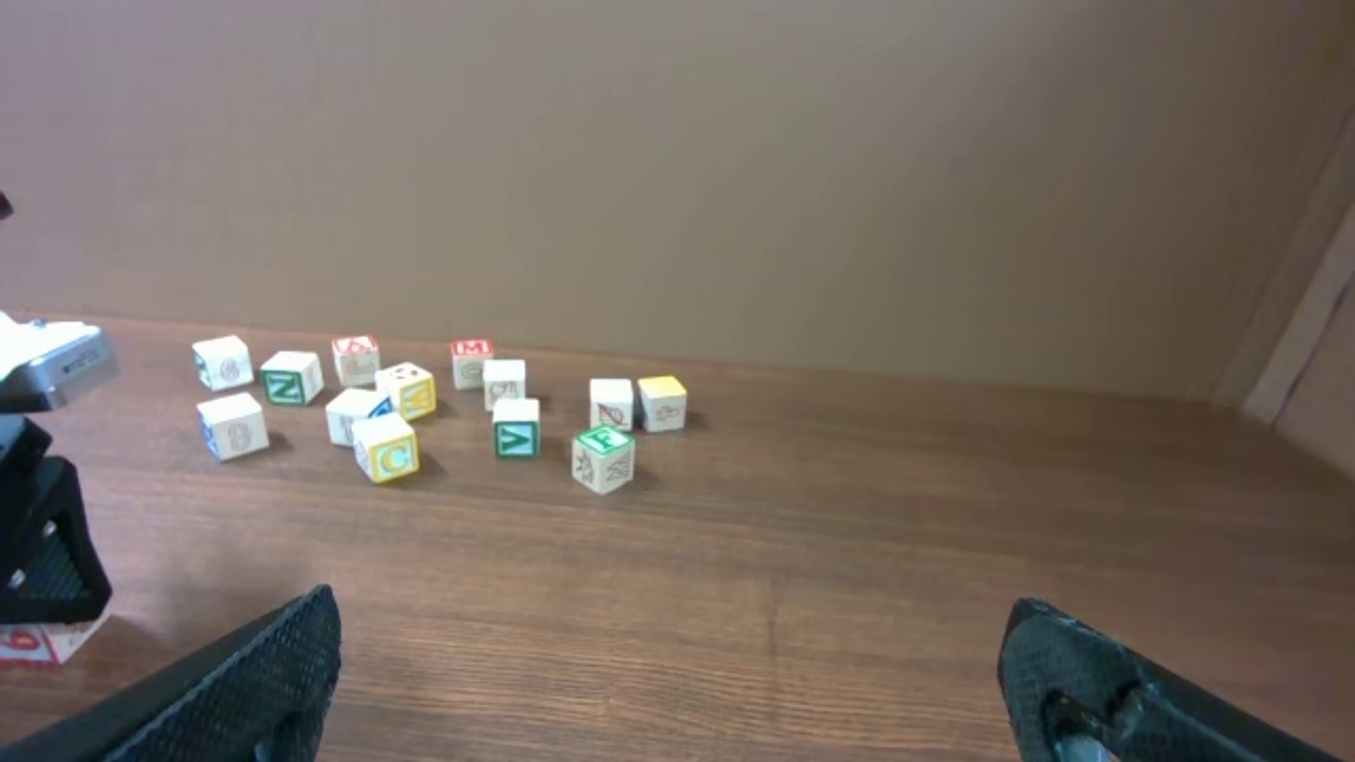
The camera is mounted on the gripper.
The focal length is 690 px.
**Find the true width of the green-faced cube located at (604, 445). Use cm. Number only.**
4.0

